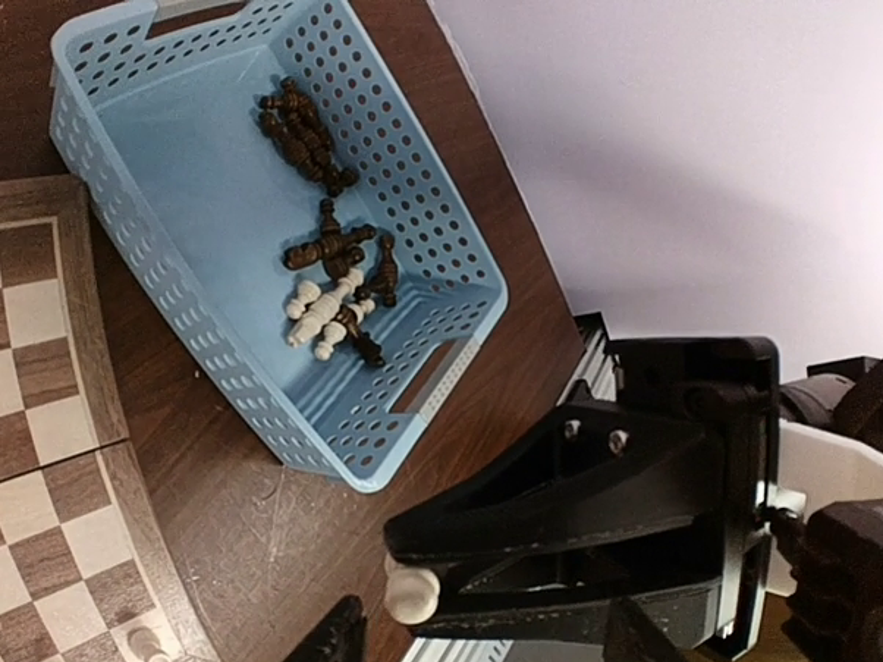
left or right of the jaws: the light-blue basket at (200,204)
left

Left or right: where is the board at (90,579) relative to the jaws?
left

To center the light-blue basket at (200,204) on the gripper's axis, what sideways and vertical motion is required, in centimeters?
left: 18.4 centimeters, up: 7.0 centimeters

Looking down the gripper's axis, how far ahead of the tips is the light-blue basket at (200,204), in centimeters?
approx. 22.3 centimeters

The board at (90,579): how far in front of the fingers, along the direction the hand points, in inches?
approx. 2.0 inches

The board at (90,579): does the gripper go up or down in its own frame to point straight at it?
down

